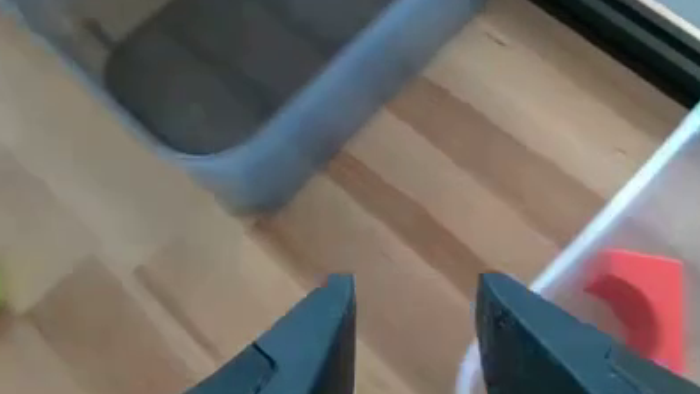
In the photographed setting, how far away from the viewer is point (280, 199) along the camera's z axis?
0.253 m

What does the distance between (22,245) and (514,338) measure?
239 mm

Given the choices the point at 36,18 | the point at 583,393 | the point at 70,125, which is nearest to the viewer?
the point at 583,393

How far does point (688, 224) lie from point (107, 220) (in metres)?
0.258

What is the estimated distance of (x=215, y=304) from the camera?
0.803 feet

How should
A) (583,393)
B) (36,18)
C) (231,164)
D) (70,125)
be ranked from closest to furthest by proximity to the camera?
1. (583,393)
2. (231,164)
3. (36,18)
4. (70,125)

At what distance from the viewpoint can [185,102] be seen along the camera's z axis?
0.915 feet

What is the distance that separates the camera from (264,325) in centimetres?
24.1

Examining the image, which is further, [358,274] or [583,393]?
[358,274]

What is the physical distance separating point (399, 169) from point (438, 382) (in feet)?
0.308

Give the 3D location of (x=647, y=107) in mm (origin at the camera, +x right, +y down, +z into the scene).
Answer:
(143, -43, 273)

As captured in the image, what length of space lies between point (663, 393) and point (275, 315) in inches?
7.65

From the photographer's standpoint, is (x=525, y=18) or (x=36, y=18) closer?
(x=36, y=18)

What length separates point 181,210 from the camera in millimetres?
259

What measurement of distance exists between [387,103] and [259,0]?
0.292ft

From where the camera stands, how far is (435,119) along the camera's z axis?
0.273 meters

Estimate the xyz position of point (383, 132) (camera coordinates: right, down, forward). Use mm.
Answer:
(16, -30, 271)

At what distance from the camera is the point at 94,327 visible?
0.242 metres

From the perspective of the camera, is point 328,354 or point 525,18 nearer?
point 328,354

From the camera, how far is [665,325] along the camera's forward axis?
205 millimetres

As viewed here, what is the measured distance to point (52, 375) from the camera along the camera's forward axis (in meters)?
0.236

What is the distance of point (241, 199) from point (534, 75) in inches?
6.03

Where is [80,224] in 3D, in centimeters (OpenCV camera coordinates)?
(-11.9, 1.2, 25.8)
